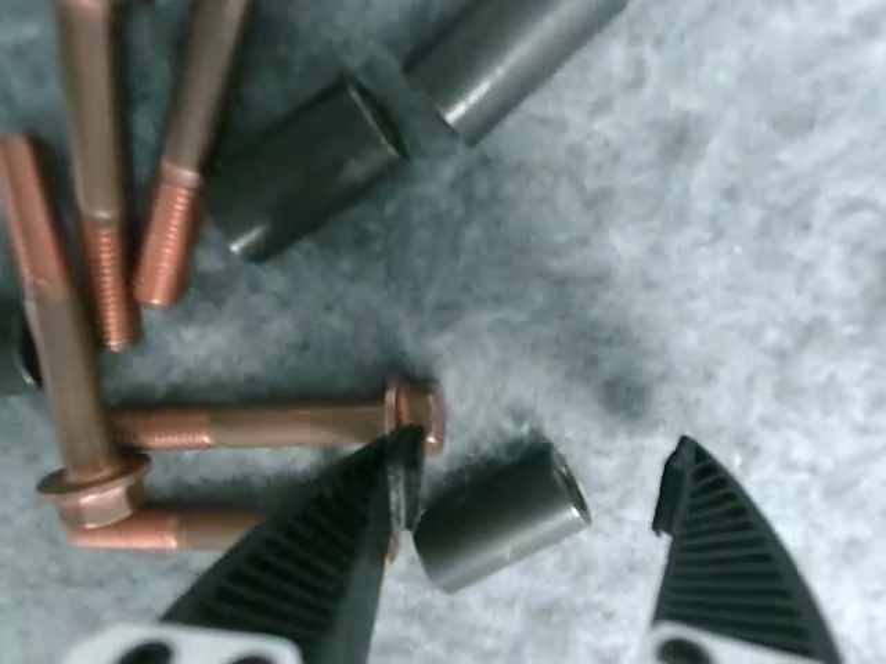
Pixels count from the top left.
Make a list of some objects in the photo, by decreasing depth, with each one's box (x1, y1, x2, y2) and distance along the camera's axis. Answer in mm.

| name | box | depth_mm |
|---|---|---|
| copper flange bolt | [68, 509, 400, 566] | 133 |
| copper flange bolt | [0, 136, 150, 528] | 125 |
| dark metal cylinder | [414, 447, 591, 593] | 124 |
| copper flange bolt | [112, 379, 446, 454] | 122 |
| dark metal cylinder | [0, 302, 42, 397] | 119 |
| copper flange bolt | [133, 0, 253, 307] | 100 |
| copper flange bolt | [57, 0, 140, 351] | 100 |
| dark metal cylinder | [204, 80, 406, 261] | 99 |
| dark metal cylinder | [406, 0, 627, 145] | 91 |

